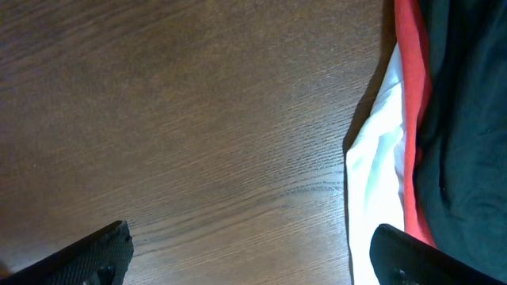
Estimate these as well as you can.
The sideways and vertical offset from the gripper's axis to the red garment near (410, 30) is 10.8 cm right and 6.8 cm up.
The axial distance from the jaws to the white garment near (375, 153) is 11.8 cm.
Laterally, the white garment near (375, 153) lies away from the gripper tips by 10.3 cm right.
The gripper's remaining advance to be level with the red garment near (410, 30) is 11.8 cm.
